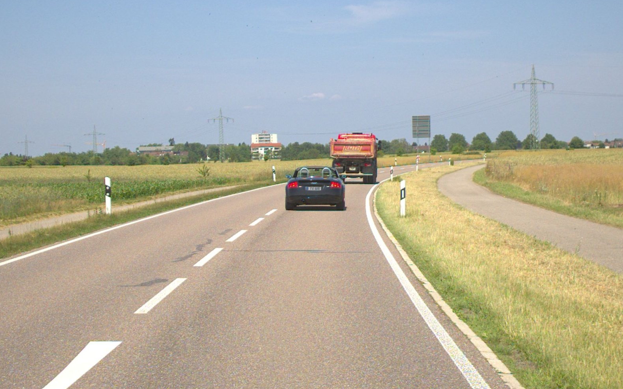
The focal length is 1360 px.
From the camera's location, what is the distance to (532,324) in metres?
12.0

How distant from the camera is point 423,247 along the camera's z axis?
2262 cm

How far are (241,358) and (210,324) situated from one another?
2294 millimetres

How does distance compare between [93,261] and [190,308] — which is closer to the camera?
[190,308]

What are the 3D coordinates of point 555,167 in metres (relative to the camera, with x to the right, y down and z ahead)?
(12.53, -1.36, 69.47)

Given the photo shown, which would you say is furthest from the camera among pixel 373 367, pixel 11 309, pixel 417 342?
pixel 11 309

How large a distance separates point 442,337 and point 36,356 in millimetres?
3517

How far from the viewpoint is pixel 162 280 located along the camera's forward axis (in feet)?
54.7

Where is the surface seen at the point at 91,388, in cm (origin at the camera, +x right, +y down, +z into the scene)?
(-145, 127, 894)

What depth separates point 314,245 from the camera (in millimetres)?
23693

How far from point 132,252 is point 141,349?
10858mm

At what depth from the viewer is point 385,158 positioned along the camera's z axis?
3064 inches

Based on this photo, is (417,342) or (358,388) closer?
(358,388)

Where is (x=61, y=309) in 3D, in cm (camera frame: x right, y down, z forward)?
(-252, 115, 1361)

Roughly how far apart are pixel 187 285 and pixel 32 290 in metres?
1.85

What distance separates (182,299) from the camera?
1456 centimetres

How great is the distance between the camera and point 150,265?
18.9 meters

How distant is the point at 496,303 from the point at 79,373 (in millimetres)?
5472

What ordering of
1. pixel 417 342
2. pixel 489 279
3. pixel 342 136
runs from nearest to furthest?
1. pixel 417 342
2. pixel 489 279
3. pixel 342 136

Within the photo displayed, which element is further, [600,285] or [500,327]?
[600,285]

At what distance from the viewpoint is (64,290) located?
604 inches

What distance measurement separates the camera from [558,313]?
42.3ft

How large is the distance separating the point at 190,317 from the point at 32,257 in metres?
8.16
